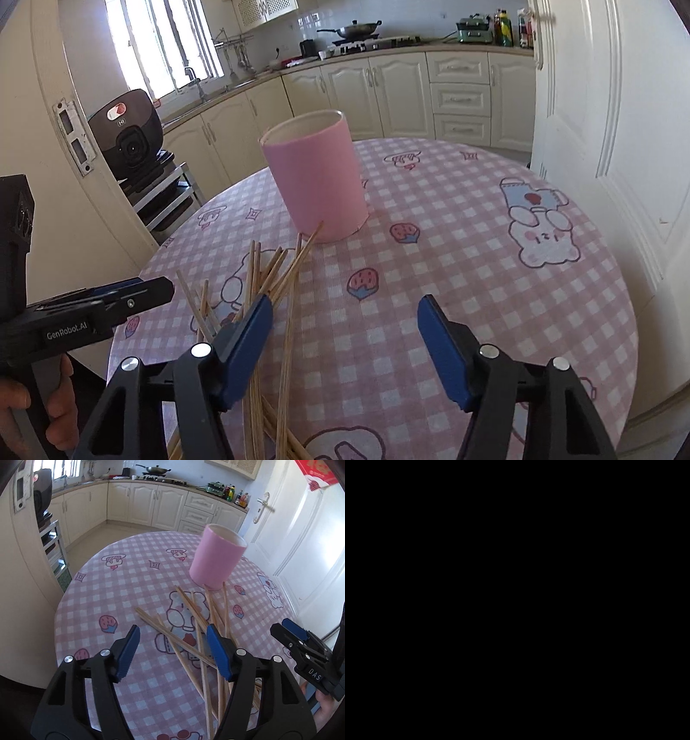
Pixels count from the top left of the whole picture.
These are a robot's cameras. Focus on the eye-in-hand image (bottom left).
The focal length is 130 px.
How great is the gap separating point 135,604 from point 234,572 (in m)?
0.260

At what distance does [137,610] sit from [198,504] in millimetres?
1736

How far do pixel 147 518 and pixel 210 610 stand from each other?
6.268 feet

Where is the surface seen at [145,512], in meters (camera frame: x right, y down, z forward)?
(-0.410, -1.159, 1.632)

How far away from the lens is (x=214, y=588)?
0.255 meters

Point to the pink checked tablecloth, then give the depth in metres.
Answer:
(129, 580), 0.228 metres

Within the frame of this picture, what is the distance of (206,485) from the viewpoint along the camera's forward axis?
5.088 feet

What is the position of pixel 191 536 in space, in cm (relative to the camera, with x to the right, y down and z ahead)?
(5.6, -17.9, 39.9)

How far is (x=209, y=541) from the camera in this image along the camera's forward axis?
0.196 meters

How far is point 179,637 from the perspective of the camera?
181 millimetres

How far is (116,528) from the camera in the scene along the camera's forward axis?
1733 millimetres

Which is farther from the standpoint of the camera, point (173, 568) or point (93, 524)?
point (93, 524)

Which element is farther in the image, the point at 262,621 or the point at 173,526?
the point at 173,526

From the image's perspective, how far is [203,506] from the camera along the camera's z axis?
143.0 centimetres

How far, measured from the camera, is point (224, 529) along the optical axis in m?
0.228

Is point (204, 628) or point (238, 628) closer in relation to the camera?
point (204, 628)

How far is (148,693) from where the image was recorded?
12.3cm

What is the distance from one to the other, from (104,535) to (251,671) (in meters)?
1.984
